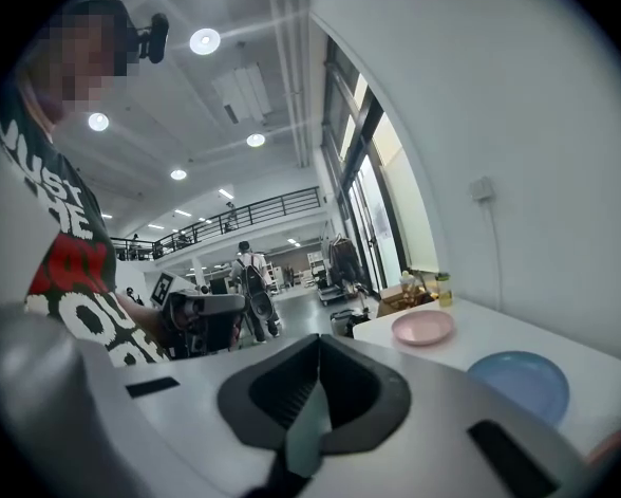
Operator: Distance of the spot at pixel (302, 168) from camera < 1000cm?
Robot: yes
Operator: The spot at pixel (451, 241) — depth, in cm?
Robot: 65.9cm
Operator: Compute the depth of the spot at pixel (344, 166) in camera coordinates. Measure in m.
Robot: 2.621m
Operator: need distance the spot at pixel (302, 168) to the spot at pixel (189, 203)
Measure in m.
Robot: 4.203m
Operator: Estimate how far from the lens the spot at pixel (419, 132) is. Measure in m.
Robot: 0.652m
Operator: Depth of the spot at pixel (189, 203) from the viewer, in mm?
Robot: 4949mm
